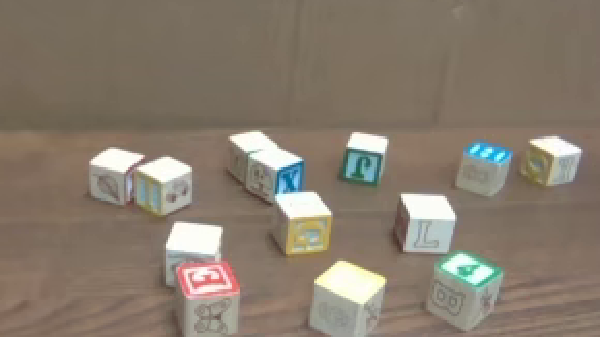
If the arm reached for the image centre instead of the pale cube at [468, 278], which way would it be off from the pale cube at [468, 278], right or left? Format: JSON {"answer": "left"}
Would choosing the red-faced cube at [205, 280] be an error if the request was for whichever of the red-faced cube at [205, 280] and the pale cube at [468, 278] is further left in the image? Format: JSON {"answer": "no"}
